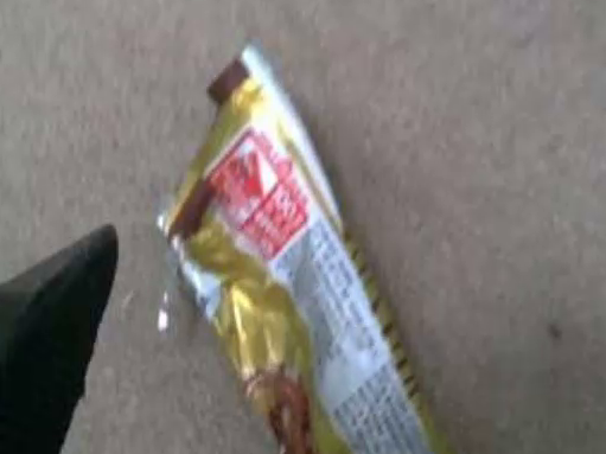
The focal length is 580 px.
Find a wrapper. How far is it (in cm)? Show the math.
Pixel: (318, 334)
Edges: (247, 391), (390, 326)
Size in pixels = sqrt((390 - 247)**2 + (391 - 326)**2) = 157 px
Actual size ~ 4.8 cm
Depth = focal length * actual size / size in pixels = 580 * 4.8 / 157 = 17.7 cm
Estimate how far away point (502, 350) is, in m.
0.20
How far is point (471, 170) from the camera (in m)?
0.21
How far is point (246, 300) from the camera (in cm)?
17.9
